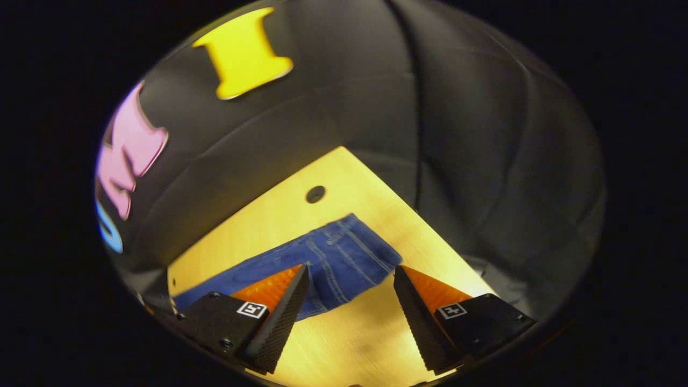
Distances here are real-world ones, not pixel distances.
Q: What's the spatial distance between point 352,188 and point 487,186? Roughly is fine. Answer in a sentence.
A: The 3D distance between point 352,188 and point 487,186 comes to 35 centimeters.
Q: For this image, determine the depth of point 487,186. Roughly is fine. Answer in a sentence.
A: The camera sees point 487,186 at a depth of 33 centimeters.
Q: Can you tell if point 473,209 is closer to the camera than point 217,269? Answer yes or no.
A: No
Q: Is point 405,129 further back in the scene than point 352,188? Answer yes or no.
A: Yes
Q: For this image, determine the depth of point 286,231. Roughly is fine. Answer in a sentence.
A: Looking through the camera, point 286,231 is about 33 centimeters away.
